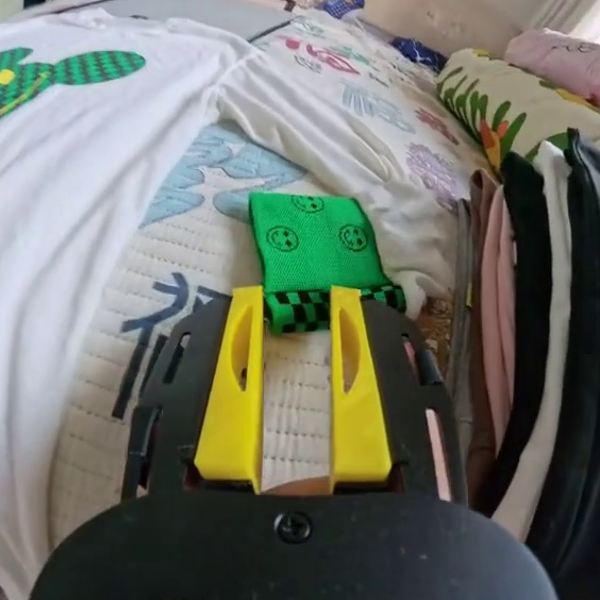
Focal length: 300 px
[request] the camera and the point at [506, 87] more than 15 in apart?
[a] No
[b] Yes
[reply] b
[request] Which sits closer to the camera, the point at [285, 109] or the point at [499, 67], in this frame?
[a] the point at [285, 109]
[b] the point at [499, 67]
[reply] a
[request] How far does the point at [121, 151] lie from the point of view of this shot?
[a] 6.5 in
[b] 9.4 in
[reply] b
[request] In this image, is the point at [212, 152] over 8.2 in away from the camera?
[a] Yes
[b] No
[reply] a
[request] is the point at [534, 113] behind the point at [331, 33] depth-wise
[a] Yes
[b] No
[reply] b
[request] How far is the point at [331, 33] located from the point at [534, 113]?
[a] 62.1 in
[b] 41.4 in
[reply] b
